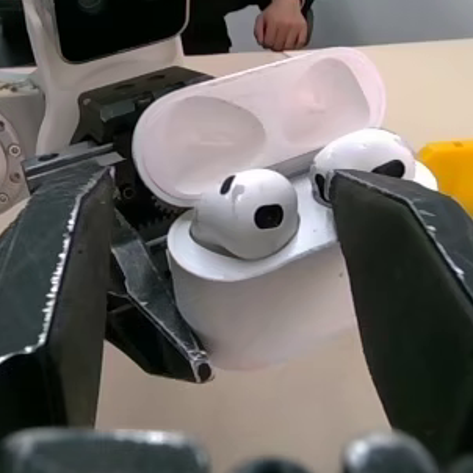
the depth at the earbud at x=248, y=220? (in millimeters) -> 108 mm.
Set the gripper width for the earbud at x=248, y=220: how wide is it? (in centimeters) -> 1.8 cm.
